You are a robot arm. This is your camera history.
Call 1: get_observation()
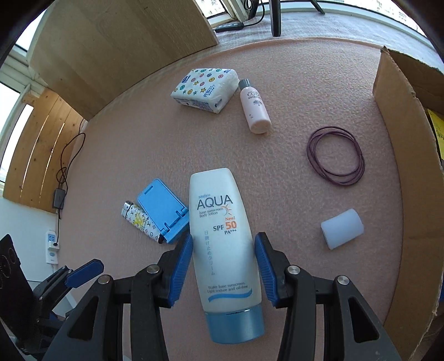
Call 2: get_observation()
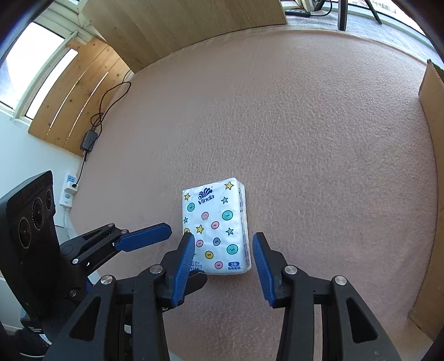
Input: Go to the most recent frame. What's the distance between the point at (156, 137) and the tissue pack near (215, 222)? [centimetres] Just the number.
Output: 17.1
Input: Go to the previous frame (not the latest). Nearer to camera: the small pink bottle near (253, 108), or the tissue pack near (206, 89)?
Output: small pink bottle
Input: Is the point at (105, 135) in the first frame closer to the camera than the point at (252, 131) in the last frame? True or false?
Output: False.
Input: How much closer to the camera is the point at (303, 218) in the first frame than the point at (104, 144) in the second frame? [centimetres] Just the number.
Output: 23.4
